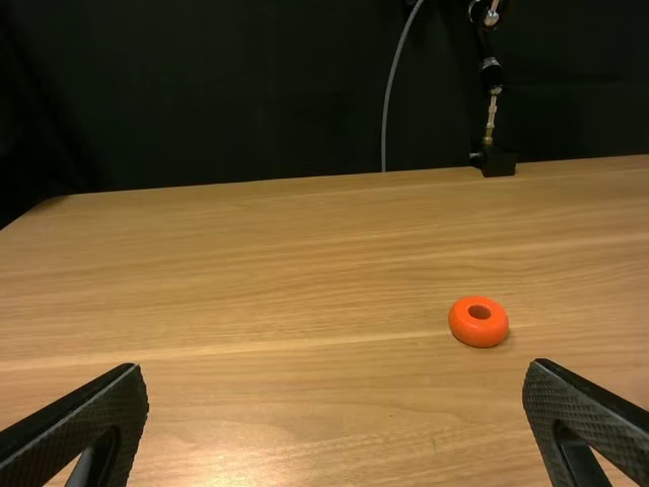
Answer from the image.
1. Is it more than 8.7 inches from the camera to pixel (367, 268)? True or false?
True
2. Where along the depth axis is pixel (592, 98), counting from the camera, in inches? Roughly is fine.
About 27 inches
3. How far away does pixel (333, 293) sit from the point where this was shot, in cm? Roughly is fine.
About 36 centimeters
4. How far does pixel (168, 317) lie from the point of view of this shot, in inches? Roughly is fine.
About 14 inches
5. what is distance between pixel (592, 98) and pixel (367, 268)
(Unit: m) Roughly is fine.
About 0.58 meters
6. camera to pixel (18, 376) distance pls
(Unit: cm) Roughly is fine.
About 29 centimeters
